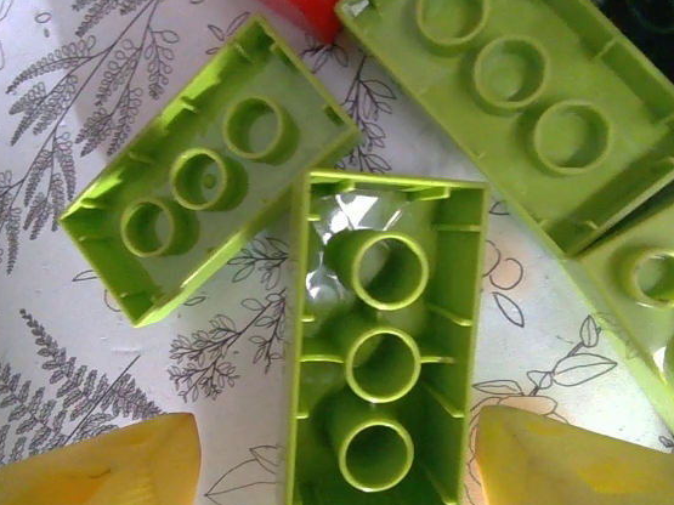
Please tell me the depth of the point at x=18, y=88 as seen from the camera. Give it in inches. 4.8 inches
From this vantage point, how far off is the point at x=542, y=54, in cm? 8.2 centimetres
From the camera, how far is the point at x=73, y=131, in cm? 11.9 centimetres
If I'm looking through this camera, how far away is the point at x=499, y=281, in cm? 9.8 centimetres
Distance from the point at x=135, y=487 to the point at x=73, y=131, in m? 0.092 metres
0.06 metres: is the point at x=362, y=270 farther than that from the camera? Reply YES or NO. YES
